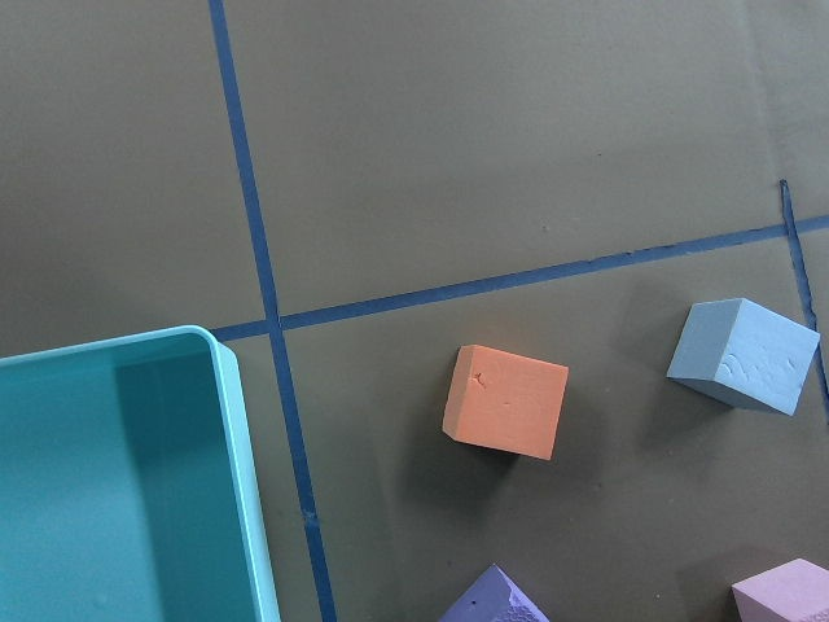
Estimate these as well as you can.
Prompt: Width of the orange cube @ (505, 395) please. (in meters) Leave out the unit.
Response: 0.070

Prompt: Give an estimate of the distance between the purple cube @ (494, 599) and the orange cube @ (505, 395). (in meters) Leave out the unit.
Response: 0.132

